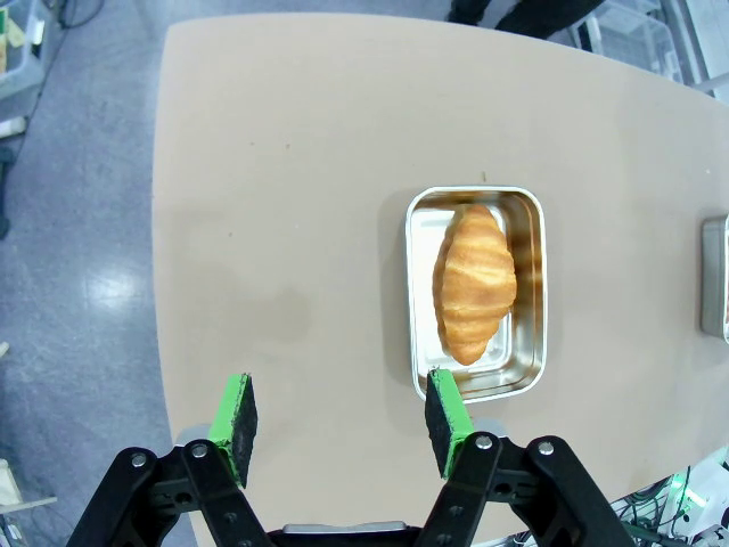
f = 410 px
depth from camera for the spot at (x=294, y=392)
Answer in a sentence. Answer: The spot at (x=294, y=392) sits 37.8 cm from the camera.
Which has the lower depth value, the spot at (x=76, y=398) or the spot at (x=230, y=361)? Answer in a sentence. Answer: Weighing the spot at (x=76, y=398) against the spot at (x=230, y=361) for camera distance, the nearer is the spot at (x=230, y=361).
What is the distance between the camera and the spot at (x=616, y=227)? Answer in a sentence. Answer: The distance between the lens and the spot at (x=616, y=227) is 41.2 cm.
Which of these is closer to the viewer: the spot at (x=636, y=228) or the spot at (x=442, y=189)? Answer in a sentence. Answer: Of the spot at (x=636, y=228) and the spot at (x=442, y=189), the camera is closer to the spot at (x=442, y=189).
Given 80 cm, is the spot at (x=209, y=187) nearer the camera than that? True or false? Answer: true
